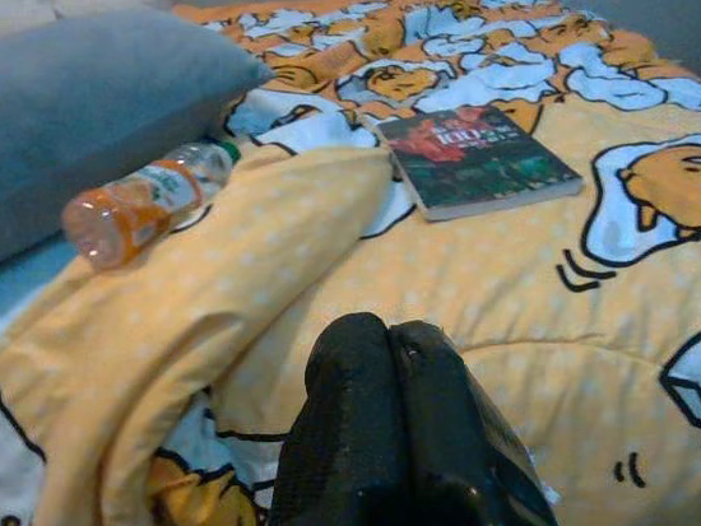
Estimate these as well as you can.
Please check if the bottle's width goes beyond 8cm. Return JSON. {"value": false}
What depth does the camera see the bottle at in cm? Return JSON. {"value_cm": 36.9}
